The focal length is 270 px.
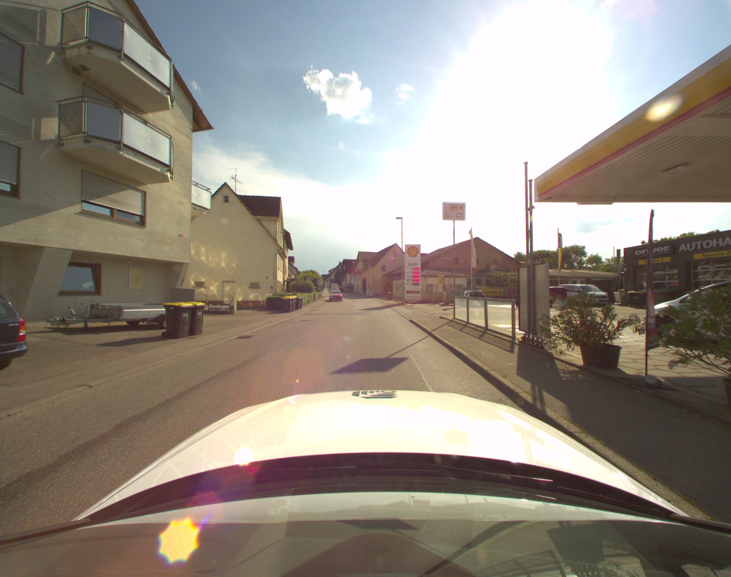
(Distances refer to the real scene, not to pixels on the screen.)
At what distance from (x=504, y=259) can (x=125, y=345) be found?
51.9 meters

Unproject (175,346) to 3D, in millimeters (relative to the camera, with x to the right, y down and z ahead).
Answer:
(-5343, 1603, 7478)

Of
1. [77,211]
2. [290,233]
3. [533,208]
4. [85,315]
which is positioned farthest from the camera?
[290,233]

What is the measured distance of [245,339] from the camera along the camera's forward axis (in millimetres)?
8836

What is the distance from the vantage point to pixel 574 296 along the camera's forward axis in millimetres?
4862

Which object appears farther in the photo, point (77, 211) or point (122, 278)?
point (122, 278)

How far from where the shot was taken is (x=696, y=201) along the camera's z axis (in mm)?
10150

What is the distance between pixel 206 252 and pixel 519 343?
23.6 m

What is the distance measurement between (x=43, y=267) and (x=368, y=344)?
9.76 m

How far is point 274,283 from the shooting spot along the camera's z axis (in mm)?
23613

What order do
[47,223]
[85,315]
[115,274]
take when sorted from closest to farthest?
[47,223], [85,315], [115,274]

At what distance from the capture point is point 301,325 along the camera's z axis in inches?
489

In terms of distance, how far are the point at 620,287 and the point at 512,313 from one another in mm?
30184

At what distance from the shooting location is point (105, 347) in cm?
696

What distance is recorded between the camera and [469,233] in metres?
30.6

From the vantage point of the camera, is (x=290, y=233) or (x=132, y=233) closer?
(x=132, y=233)

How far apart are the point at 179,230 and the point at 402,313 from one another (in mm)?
12243

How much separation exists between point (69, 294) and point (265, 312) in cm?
1100

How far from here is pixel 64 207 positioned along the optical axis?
8.22m

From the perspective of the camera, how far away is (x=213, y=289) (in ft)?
73.6

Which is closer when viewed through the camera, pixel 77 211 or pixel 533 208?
pixel 533 208

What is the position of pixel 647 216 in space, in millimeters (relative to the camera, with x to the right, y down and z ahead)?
(3964, -997, 3923)

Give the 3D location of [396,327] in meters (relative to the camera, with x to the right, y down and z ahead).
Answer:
(1.04, 1.62, 11.02)
